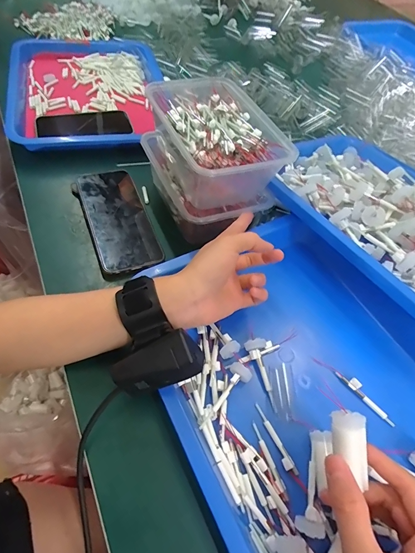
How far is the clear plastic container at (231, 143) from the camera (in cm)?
37.8
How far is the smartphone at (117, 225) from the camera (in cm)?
41.0
